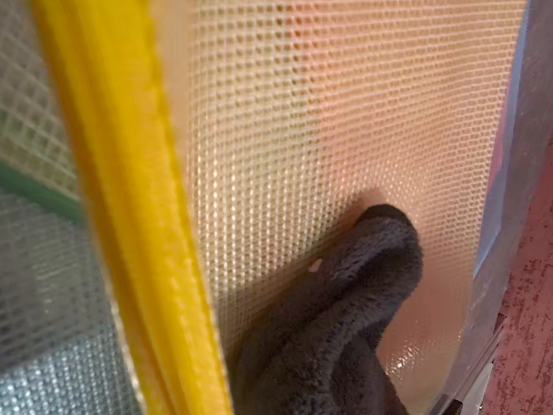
From this vantage point, how far off is the yellow document bag at pixel (343, 76)? (Unit: centimeters) -> around 13.4 cm
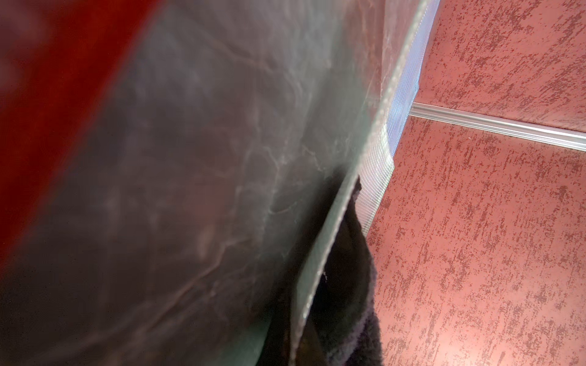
From this vantage point, how far off is the point at (429, 201)? (Unit: centimeters) -> around 69.2 cm
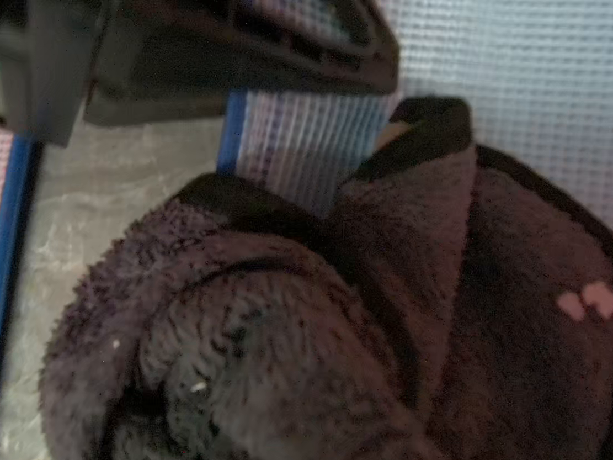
From this vantage point, how far off is the point at (229, 132)? (Unit: centimeters) -> around 11.0 cm
